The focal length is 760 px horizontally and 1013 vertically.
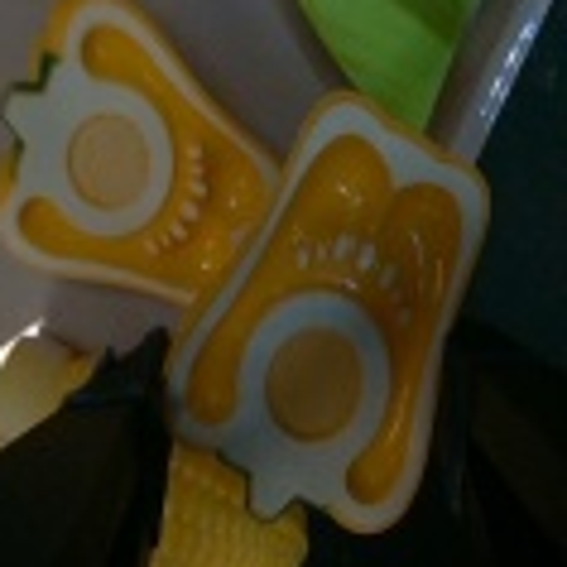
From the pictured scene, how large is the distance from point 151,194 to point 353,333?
0.062 metres

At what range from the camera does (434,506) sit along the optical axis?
21.6cm

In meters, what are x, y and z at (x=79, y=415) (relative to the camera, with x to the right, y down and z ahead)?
(-0.029, 0.014, 0.106)

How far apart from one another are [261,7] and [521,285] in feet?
0.278

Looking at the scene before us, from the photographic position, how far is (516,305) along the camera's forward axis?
198 mm

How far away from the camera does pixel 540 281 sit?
0.196 metres

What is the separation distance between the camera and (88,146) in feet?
0.544

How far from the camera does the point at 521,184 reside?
190 millimetres

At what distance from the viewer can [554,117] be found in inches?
7.31

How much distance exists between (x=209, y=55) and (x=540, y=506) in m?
0.117

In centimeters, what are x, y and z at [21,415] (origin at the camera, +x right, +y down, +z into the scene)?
(-6.3, 2.4, 17.9)

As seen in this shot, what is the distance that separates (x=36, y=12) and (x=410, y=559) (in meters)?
0.152

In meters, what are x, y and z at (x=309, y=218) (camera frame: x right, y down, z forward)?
(0.004, -0.008, 0.124)

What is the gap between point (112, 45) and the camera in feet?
0.532

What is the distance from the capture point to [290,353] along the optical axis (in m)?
0.126

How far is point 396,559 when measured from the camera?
0.724 ft

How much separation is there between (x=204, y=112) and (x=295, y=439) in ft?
0.208

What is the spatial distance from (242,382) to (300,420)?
0.036 ft
